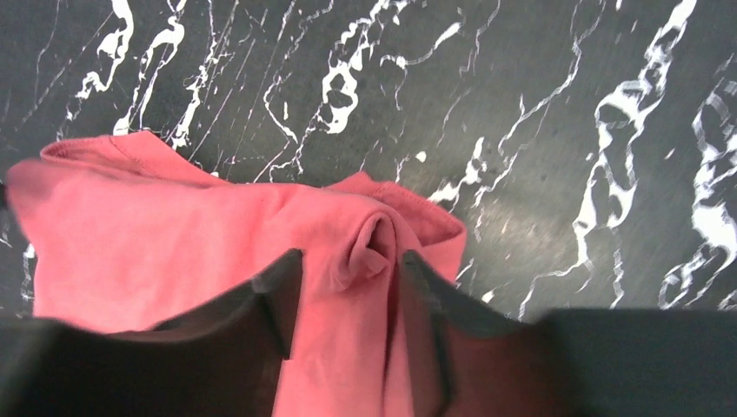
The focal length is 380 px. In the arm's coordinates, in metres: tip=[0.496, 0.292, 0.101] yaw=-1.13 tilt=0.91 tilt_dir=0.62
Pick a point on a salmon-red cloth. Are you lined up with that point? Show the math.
Salmon-red cloth: pixel (149, 234)
Spot straight below the gripper: (366, 250)
Gap right in the picture ≈ -0.133 m
Gap up in the picture ≈ 0.007 m
Picture right, in the arm's axes = (cos(yaw), sin(yaw)) = (cos(-1.13), sin(-1.13)) = (0.427, -0.904)
Picture up, in the arm's axes = (-sin(yaw), cos(yaw)) = (0.904, 0.427)
Move = gap right * picture right + gap up * picture up = -0.133 * (0.427, -0.904) + 0.007 * (0.904, 0.427) = (-0.050, 0.123) m
Target = tip + move = (0.496, 0.292) + (-0.050, 0.123) = (0.446, 0.415) m
Distance to move = sqrt((-0.050)^2 + 0.123^2) = 0.133 m
Lined up (within 0.02 m)? 0.133 >= 0.02, so no
